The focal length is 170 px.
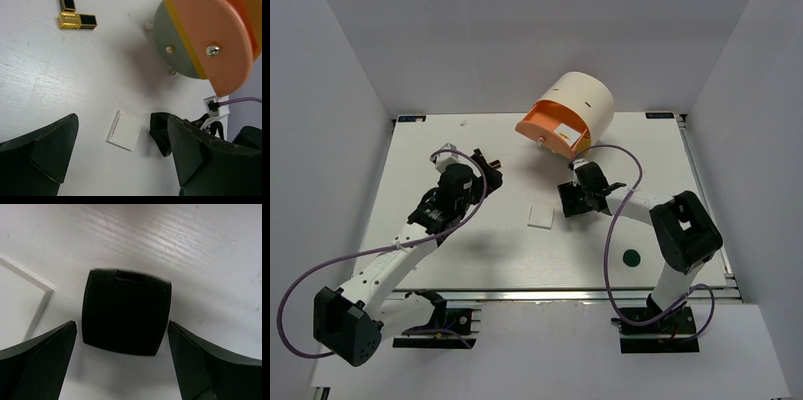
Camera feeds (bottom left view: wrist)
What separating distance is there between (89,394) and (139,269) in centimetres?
13.8

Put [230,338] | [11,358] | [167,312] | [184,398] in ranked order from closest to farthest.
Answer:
1. [11,358]
2. [184,398]
3. [167,312]
4. [230,338]

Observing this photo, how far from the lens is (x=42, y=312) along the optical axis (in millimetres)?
157

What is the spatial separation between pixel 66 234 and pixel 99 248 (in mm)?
29

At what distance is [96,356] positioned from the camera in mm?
164

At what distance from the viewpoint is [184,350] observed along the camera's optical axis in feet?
0.354

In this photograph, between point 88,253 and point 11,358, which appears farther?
point 88,253

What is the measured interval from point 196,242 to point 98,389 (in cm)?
16.6

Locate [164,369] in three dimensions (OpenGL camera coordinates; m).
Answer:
(0.032, -0.065, -0.163)

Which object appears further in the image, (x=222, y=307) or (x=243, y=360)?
(x=222, y=307)

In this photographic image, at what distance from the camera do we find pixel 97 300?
0.131m

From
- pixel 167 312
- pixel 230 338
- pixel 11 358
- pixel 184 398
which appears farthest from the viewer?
pixel 230 338

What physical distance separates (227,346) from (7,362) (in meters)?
0.162

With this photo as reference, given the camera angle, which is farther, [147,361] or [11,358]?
[147,361]

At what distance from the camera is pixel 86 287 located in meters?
0.131

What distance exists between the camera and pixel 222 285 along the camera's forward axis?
14.2 cm

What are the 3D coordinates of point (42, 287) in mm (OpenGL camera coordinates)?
(-78, 13, -148)

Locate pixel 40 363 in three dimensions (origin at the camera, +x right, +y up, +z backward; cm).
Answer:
(-4.8, -3.3, -8.9)

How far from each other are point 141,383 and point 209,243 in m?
0.141

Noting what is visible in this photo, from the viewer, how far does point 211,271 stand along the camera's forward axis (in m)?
0.140

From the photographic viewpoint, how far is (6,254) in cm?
14.7

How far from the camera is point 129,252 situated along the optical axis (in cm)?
14.0

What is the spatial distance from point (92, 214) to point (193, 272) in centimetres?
9.3
